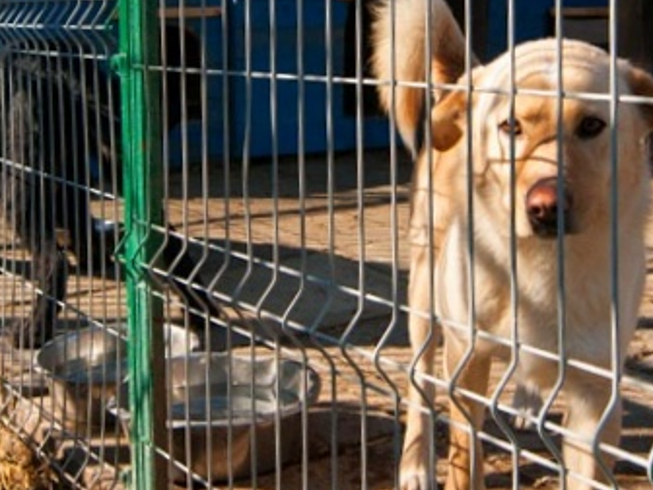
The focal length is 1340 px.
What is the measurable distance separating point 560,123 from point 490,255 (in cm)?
79

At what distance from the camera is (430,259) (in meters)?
1.88

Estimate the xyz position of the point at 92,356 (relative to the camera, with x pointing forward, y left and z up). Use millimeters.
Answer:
(3631, 644, -308)

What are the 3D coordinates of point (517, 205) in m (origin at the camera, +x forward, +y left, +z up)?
(1.93, -0.27, 0.06)

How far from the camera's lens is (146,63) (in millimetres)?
2743

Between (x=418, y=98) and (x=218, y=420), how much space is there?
3.23ft

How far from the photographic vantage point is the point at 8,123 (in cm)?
380

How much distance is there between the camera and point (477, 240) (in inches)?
93.8

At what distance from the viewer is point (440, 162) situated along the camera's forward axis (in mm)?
2637

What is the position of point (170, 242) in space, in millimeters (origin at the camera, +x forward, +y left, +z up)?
(2952, 348, 7)

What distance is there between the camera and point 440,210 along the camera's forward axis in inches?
108

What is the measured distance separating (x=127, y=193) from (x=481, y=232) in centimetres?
84

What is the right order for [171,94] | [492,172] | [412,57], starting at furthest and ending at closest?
1. [171,94]
2. [412,57]
3. [492,172]

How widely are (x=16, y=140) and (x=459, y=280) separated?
166cm

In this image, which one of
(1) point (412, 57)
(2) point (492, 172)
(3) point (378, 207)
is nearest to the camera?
(2) point (492, 172)

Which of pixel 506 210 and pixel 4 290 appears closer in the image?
pixel 506 210

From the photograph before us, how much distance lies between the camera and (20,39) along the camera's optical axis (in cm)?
364

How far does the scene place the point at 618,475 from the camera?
323 centimetres

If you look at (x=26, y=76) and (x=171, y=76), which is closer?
(x=171, y=76)

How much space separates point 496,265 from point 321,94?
7267 millimetres

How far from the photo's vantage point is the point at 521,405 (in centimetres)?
356

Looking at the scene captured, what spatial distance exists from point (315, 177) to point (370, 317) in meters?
4.70

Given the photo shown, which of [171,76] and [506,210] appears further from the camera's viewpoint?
[171,76]
